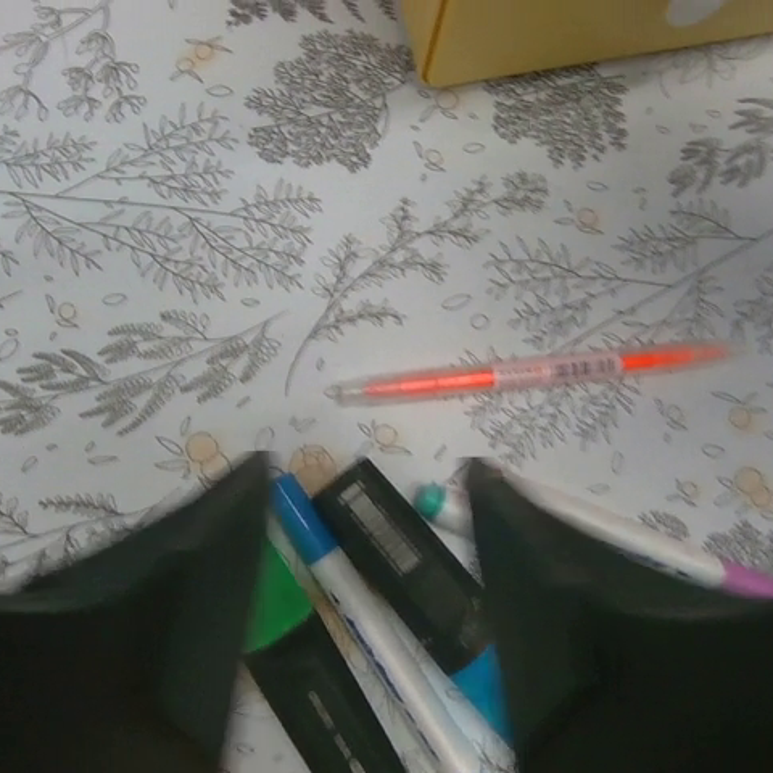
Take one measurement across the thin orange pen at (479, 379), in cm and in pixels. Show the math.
True span ≈ 15.8 cm
Opposite edges: (329, 396), (734, 351)
Span in the image = √((734 − 329)² + (396 − 351)²) = 407 px
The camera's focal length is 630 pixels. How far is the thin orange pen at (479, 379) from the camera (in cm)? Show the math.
Distance = focal length × true span / span in the image = 630 × 15.8 / 407 = 24.5 cm
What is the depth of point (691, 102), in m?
0.260
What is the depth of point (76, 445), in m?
0.214
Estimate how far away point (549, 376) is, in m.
0.225
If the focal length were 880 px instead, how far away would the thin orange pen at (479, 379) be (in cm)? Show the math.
Distance = focal length × true span / span in the image = 880 × 15.8 / 407 = 34.2 cm
